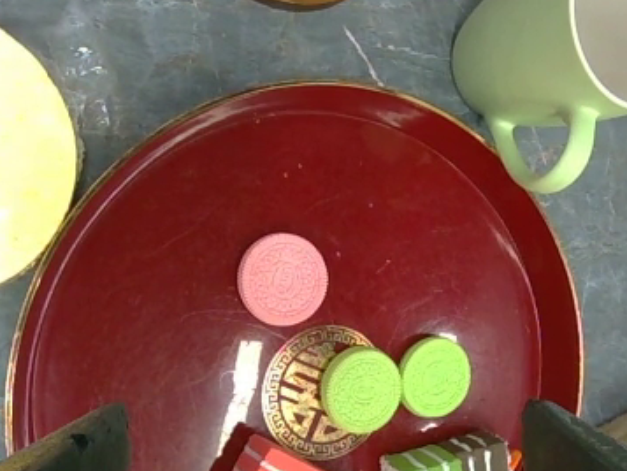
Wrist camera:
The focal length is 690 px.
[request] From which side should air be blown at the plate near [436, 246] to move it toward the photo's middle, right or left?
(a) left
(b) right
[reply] (b)
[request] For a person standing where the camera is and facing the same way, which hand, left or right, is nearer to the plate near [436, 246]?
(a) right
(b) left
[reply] (a)
